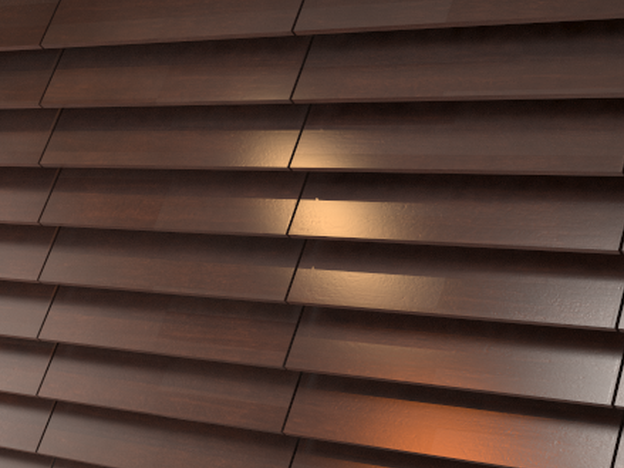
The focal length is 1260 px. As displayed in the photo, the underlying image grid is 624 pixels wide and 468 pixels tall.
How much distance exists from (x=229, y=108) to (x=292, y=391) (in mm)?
871

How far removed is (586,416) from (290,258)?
3.23ft

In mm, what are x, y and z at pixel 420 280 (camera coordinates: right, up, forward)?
(292, -127, 3403)

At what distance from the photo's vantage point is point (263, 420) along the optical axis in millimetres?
3654

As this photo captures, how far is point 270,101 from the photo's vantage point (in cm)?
362

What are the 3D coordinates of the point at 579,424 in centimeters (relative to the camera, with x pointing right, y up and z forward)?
(68, -49, 318)

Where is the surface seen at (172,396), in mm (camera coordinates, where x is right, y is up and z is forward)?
(-428, -499, 3864)

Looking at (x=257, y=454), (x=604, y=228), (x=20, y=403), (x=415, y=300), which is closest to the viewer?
(x=604, y=228)

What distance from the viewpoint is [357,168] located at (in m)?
3.46

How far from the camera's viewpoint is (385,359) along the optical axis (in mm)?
3444

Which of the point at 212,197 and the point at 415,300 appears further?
the point at 212,197

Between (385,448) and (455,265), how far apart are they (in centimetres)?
54

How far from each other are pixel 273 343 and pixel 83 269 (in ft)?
2.51

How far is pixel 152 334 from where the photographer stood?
154 inches

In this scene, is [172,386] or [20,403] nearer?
[172,386]

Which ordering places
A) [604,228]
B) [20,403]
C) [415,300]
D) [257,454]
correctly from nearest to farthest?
[604,228], [415,300], [257,454], [20,403]

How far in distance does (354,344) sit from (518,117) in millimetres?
777

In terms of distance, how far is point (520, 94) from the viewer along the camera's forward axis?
3.19m

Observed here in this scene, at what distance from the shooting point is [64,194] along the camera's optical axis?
4.14m

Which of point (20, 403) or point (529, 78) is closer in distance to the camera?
point (529, 78)

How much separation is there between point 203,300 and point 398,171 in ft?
2.71

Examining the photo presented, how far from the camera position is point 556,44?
3.22m

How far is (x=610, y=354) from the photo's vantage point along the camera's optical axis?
10.3 ft
